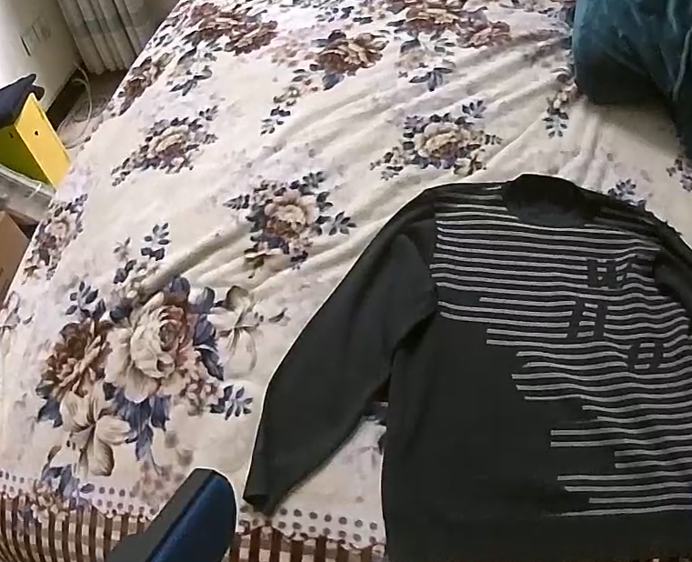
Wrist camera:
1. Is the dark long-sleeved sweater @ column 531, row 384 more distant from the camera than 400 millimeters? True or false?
True.
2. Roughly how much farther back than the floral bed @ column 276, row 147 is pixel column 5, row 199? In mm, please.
469 millimeters.
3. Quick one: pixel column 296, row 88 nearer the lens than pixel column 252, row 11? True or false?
True.
